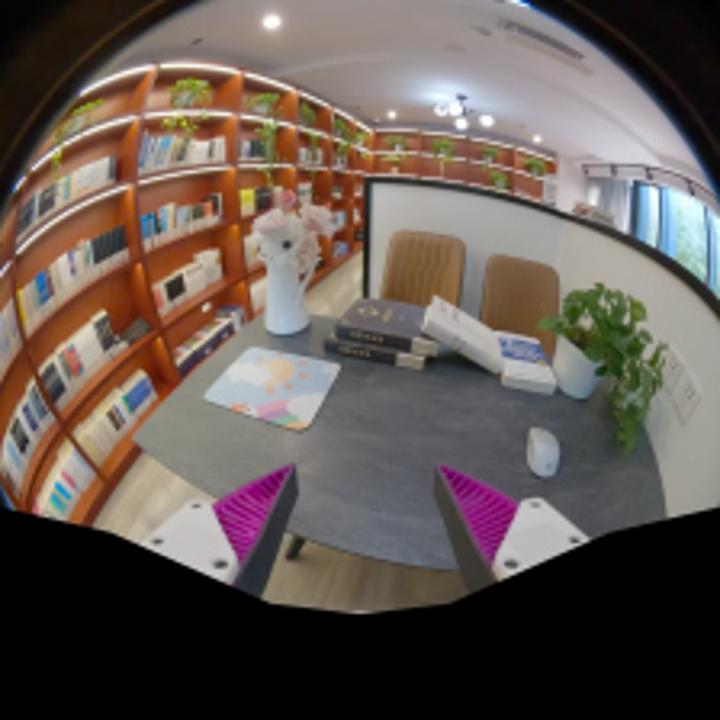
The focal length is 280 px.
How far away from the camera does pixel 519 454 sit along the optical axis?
418 mm

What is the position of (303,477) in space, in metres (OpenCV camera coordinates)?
(-0.086, 0.179, 0.395)

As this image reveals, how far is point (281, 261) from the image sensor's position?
0.587m

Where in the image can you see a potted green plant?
(612,342)

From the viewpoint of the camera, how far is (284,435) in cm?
46.0

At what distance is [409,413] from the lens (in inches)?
20.13

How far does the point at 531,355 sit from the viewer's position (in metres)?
0.618

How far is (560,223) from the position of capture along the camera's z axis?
3.635 ft

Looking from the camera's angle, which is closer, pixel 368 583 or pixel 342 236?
pixel 368 583

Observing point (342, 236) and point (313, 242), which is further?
point (342, 236)

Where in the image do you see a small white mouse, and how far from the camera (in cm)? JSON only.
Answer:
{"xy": [544, 451], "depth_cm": 37.7}

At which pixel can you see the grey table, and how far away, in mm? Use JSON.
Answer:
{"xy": [387, 425], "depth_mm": 485}

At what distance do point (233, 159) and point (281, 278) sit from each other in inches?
63.05

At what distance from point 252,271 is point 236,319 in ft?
1.297

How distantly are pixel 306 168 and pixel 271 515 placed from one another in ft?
9.936

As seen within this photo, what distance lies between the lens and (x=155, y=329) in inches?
48.85

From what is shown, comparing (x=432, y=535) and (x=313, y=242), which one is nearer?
(x=432, y=535)

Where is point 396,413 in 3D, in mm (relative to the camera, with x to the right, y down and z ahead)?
(67, 100, 511)

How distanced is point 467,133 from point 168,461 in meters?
5.146

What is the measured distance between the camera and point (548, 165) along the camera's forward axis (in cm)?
289.6

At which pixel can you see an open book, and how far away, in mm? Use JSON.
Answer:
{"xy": [480, 339], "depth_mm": 617}
